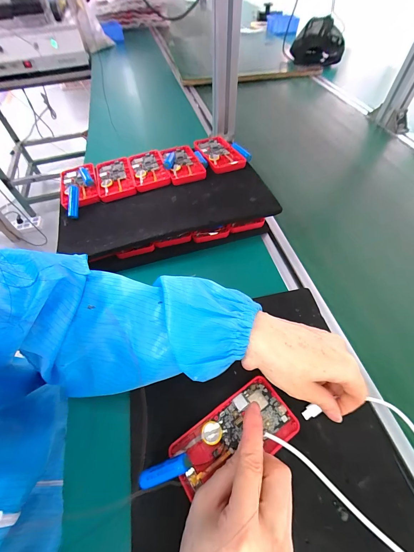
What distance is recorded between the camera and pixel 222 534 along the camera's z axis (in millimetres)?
160

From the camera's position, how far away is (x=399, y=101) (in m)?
0.615

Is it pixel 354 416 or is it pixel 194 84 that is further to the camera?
pixel 194 84

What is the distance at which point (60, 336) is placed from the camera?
0.795 ft

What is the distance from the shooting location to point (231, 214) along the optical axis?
365 millimetres

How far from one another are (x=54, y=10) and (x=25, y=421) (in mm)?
1440

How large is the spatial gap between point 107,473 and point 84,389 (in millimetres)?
93

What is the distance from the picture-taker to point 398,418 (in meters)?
0.244

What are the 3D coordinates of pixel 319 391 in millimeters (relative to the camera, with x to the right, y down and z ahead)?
(106, 109, 232)

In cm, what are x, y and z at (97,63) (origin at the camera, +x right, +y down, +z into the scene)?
(-47.5, -92.3, 107.1)

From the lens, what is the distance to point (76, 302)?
24.3 centimetres

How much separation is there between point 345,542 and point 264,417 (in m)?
0.107

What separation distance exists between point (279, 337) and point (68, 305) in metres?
0.202

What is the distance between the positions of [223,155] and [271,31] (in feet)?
4.681

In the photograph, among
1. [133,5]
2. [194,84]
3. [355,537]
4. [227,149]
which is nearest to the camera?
[355,537]

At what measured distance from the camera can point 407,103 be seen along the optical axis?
0.614 m

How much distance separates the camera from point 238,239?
1.354 ft

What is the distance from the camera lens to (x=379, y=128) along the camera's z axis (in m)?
0.669

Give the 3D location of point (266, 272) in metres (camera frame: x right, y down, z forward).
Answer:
(0.094, -0.005, 0.393)

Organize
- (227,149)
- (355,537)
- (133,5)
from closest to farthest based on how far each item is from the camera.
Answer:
1. (355,537)
2. (227,149)
3. (133,5)

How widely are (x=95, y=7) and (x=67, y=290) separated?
4.464 ft

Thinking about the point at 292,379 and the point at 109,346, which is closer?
the point at 292,379

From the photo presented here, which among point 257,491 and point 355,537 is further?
point 355,537
